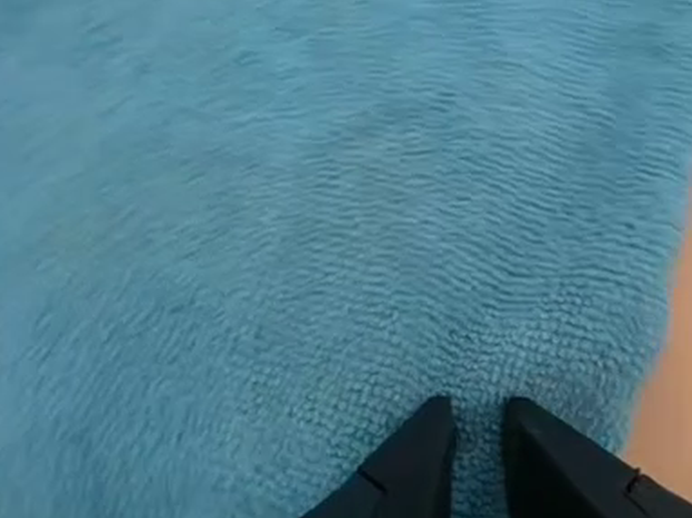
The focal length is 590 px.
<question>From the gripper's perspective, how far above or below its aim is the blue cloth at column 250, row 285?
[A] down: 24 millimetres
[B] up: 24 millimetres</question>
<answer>B</answer>
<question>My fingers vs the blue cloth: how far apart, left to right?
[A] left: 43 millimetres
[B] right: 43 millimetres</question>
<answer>A</answer>
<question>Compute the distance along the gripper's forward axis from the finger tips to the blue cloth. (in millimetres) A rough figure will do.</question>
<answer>15 millimetres</answer>
